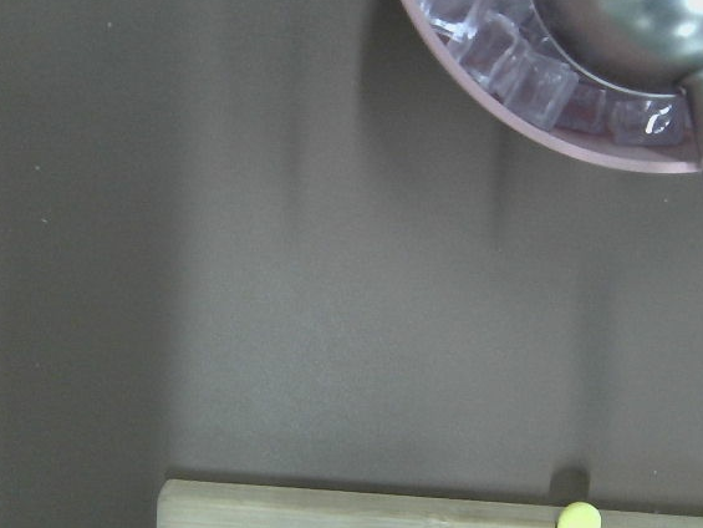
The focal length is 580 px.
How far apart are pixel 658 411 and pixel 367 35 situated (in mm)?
248

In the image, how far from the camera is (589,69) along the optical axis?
0.635 ft

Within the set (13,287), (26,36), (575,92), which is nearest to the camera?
(575,92)

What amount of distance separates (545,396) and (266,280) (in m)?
0.16

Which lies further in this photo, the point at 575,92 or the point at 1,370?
the point at 1,370

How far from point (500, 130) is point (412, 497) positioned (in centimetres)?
19.7

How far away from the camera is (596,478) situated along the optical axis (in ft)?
1.05

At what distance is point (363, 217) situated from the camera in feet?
0.93

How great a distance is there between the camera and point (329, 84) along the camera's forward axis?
0.880ft

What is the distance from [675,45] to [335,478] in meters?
0.25

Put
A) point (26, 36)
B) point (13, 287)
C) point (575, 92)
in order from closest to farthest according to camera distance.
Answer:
point (575, 92), point (26, 36), point (13, 287)

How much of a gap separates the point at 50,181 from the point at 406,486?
24.0 centimetres

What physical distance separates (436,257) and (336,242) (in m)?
0.05

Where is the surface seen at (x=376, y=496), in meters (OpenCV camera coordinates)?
(0.013, 0.124, 0.311)

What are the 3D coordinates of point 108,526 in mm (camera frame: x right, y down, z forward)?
(-132, 142, 316)

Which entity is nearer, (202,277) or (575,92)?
(575,92)

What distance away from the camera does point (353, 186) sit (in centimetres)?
27.9

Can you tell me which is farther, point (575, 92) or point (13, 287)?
point (13, 287)

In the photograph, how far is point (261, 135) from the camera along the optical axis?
0.27m

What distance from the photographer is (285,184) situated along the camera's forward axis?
0.912 ft

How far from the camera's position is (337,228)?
28.4 cm

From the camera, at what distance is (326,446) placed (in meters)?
0.31

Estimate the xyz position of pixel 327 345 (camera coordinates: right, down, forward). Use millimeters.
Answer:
(-12, 42, 297)
